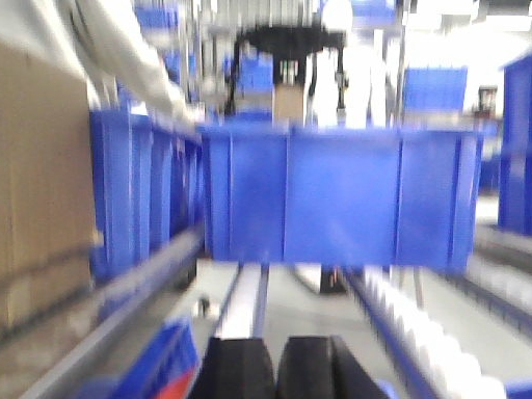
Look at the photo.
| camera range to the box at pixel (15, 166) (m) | 0.371 |
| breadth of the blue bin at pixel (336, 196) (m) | 0.166 |
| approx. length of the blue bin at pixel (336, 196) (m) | 0.323 |
